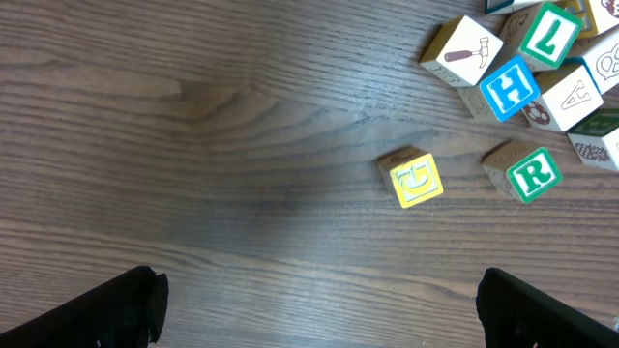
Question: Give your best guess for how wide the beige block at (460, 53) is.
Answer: It's about 0.038 metres across.

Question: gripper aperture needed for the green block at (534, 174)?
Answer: The green block at (534, 174): about 0.030 metres.

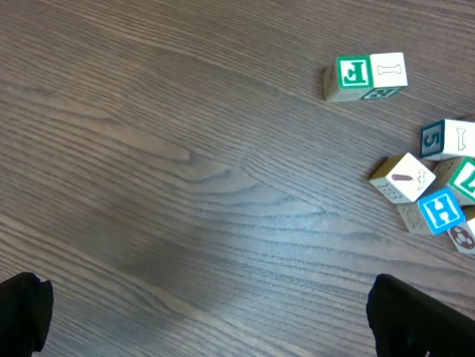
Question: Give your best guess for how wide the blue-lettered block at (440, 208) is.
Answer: It's about 0.031 metres across.

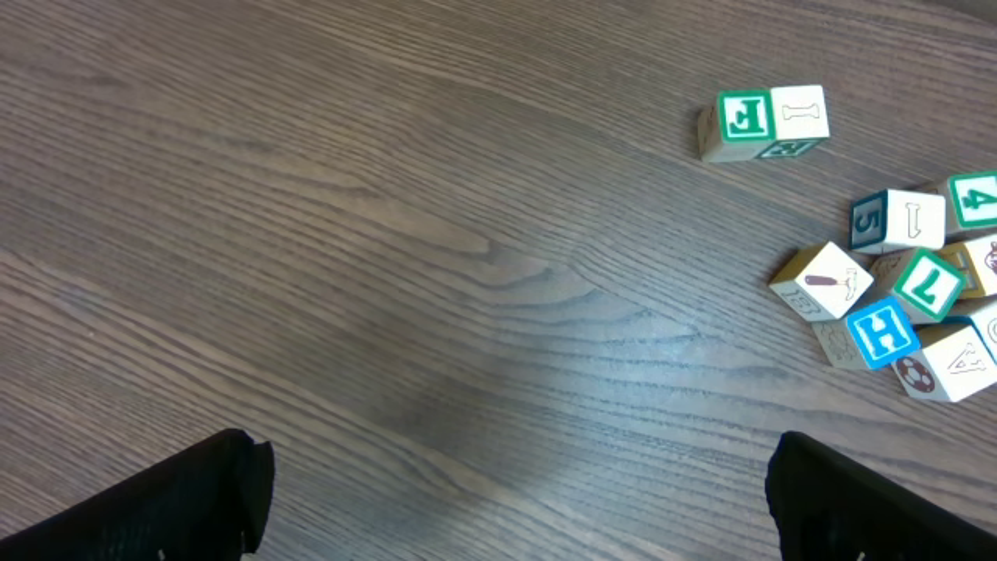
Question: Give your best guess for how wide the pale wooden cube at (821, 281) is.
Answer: It's about 0.039 metres across.

